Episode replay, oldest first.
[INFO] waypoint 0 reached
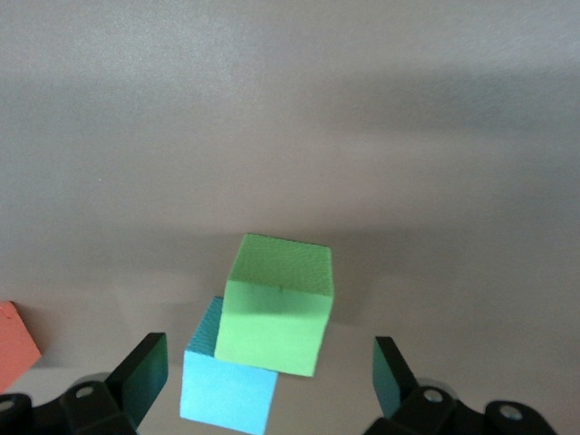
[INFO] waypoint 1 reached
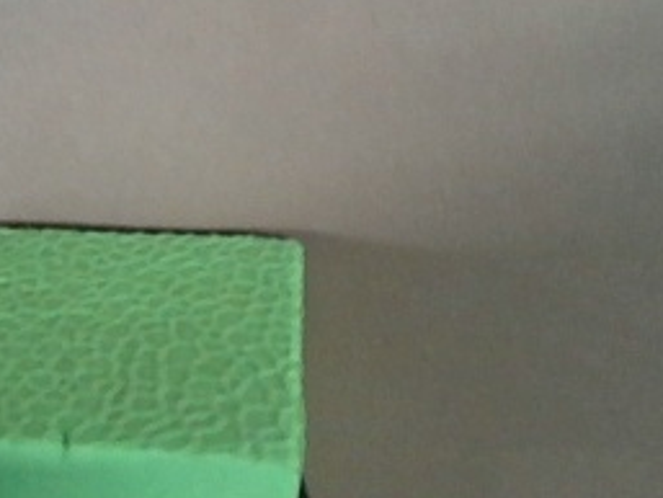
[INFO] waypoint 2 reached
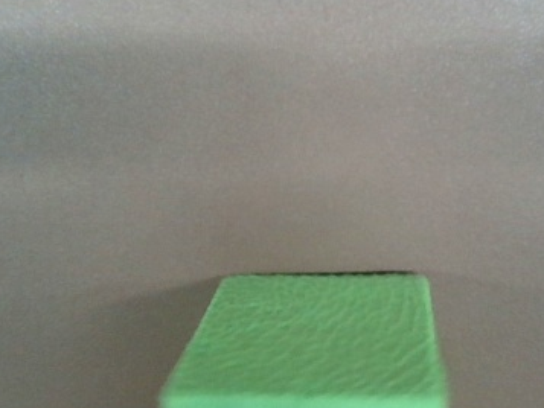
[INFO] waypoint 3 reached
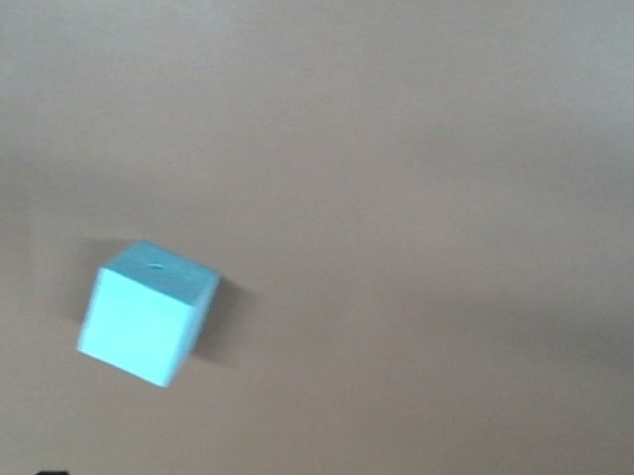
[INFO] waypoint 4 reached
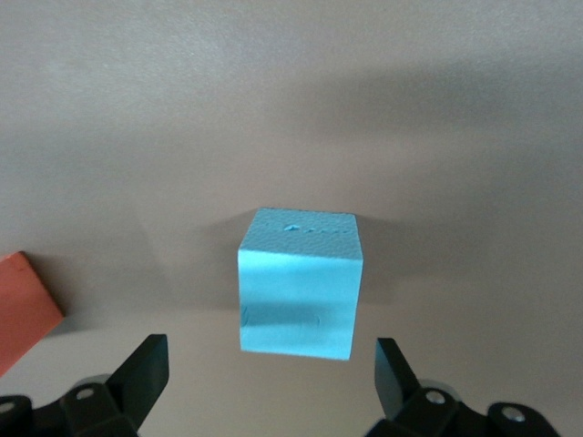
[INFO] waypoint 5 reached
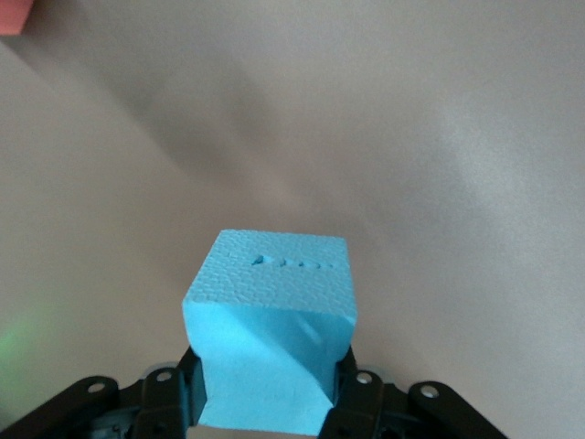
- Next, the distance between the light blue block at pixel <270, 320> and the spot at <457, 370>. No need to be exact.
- 317 mm
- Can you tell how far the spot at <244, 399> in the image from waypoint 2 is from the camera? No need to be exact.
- 119 mm
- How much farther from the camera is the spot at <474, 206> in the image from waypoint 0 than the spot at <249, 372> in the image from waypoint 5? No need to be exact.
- 99 mm
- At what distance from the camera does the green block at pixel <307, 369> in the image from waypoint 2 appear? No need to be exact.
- 125 mm
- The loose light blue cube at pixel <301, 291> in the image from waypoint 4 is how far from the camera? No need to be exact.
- 172 mm
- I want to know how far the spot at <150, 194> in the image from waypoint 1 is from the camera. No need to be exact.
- 172 mm
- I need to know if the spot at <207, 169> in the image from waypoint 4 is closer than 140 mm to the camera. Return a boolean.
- false
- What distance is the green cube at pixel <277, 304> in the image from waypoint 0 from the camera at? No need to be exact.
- 196 mm
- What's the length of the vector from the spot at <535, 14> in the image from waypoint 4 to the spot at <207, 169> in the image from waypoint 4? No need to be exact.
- 190 mm
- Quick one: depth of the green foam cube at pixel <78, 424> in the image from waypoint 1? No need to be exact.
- 122 mm
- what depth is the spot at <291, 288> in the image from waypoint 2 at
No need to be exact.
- 163 mm
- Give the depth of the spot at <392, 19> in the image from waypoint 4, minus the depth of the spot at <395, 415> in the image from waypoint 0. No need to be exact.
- 83 mm
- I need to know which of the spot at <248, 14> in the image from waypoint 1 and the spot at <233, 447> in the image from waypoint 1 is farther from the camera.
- the spot at <248, 14> in the image from waypoint 1
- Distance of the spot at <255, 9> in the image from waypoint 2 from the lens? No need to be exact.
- 154 mm
